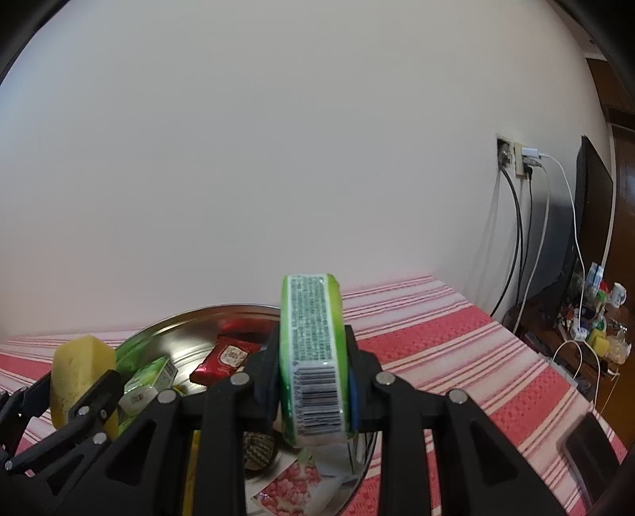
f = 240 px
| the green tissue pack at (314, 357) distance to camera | 9.3 cm |
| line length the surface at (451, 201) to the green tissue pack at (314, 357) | 44.4 cm |
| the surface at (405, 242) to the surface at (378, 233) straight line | 6.0 cm |
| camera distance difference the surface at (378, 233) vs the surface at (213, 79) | 15.9 cm |
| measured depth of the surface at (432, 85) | 30.6 cm |
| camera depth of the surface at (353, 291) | 41.2 cm |
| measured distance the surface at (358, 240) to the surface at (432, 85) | 32.3 cm |
